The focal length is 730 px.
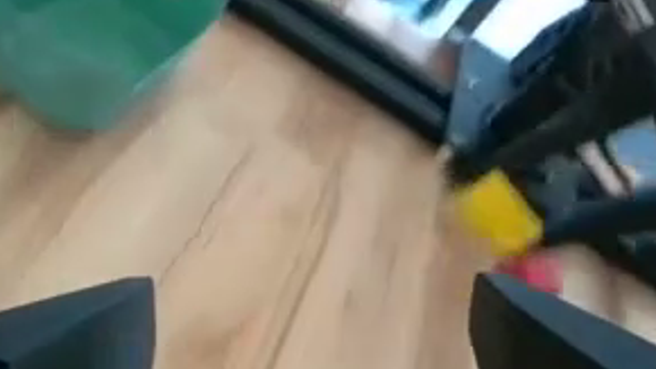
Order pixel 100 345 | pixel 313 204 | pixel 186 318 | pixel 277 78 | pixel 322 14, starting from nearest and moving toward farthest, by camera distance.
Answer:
pixel 100 345
pixel 186 318
pixel 313 204
pixel 277 78
pixel 322 14

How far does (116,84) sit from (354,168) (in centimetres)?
20.4

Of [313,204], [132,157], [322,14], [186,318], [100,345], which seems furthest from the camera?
[322,14]

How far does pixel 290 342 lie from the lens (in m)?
0.390

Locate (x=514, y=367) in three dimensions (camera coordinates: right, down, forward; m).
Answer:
(0.023, 0.023, 0.095)

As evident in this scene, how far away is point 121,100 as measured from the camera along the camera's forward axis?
1.290 feet

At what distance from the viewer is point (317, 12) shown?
626 millimetres

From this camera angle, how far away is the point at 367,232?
19.31 inches

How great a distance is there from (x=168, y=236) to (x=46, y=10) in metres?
0.177

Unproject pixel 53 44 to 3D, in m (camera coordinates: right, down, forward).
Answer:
(-0.140, -0.071, 0.359)

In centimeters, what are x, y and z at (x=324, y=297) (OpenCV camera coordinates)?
(-0.3, 6.6, 42.8)

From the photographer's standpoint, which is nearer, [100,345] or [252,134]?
[100,345]

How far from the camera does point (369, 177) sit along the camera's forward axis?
53.3 cm

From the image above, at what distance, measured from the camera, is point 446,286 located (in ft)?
1.627

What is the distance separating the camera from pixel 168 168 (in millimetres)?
429

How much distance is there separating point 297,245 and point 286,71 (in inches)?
6.94

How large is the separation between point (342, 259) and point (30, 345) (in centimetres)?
39.2

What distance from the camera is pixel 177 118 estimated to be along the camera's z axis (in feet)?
1.516

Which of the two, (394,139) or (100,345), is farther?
(394,139)

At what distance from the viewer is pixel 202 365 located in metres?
0.351

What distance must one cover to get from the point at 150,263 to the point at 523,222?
20.0 cm

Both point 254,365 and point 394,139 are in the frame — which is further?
point 394,139

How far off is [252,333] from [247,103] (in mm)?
191
